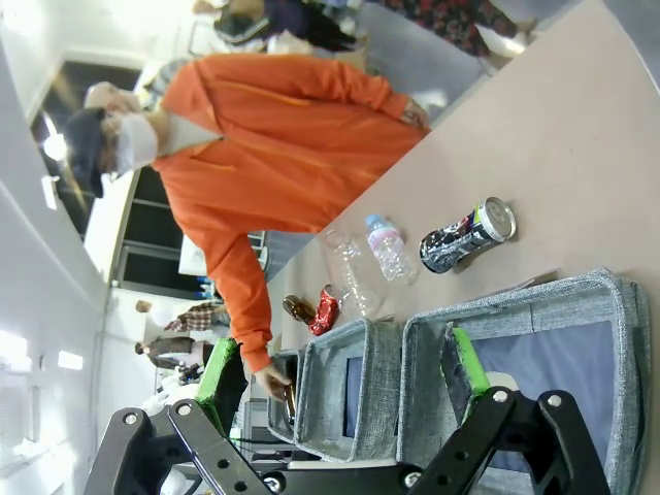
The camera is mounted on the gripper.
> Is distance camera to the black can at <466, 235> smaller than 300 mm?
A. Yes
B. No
B
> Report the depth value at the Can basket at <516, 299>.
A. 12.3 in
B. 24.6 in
A
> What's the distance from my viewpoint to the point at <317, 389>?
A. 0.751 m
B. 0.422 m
A
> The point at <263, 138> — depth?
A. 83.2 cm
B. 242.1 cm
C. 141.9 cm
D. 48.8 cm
A
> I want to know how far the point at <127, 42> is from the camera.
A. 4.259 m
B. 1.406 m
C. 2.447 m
A
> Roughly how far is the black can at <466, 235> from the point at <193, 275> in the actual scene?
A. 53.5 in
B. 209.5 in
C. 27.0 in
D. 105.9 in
B
